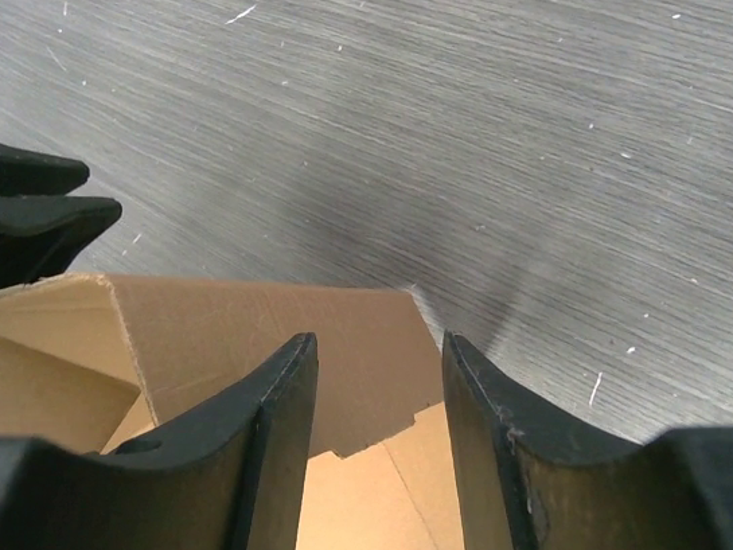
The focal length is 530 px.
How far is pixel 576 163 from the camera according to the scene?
0.825 feet

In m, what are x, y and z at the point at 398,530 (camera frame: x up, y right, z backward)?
(-0.144, 0.018, -0.295)

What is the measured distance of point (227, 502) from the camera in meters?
0.068

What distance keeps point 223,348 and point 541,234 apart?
17.4cm

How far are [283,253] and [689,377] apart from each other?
22.9cm

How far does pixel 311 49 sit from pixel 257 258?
0.438 feet

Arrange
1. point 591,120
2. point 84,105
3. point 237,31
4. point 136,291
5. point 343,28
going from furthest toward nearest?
point 84,105 > point 237,31 > point 343,28 > point 591,120 > point 136,291

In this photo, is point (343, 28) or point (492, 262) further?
point (343, 28)

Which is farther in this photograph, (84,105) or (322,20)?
(84,105)

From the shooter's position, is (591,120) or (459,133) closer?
(591,120)

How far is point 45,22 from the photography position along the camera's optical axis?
0.442 metres

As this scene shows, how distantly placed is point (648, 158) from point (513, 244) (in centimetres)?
7.3

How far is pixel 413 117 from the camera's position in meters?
0.291

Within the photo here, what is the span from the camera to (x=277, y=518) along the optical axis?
9.6cm

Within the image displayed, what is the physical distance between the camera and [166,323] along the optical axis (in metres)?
0.134

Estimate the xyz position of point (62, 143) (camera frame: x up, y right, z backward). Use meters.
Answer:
(0.107, -0.246, -0.433)

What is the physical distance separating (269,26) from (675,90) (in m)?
0.238

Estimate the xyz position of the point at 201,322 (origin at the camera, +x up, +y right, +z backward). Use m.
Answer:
(-0.013, -0.045, -0.144)

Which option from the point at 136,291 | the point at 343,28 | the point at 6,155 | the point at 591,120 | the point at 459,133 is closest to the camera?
the point at 136,291

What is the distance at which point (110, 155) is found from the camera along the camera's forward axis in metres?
0.406

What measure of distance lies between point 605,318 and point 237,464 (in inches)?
8.58

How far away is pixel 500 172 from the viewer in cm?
26.9

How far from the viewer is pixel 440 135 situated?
11.17 inches
